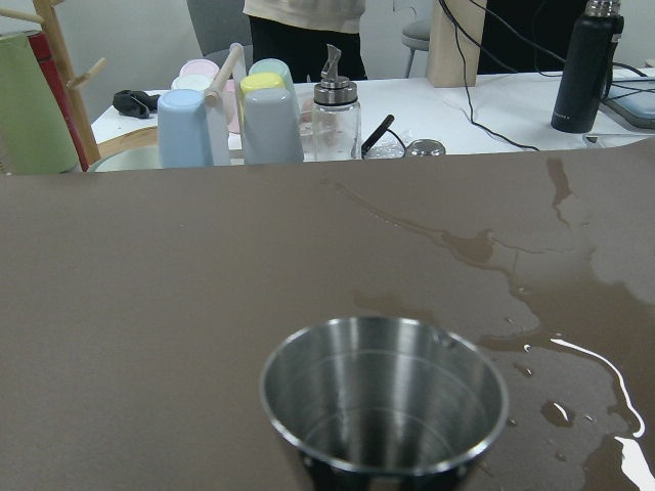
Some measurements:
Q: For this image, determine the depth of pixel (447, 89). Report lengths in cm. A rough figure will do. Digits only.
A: 107
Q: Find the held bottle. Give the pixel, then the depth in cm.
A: No held bottle visible.
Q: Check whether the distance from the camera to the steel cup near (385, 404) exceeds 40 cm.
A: No.
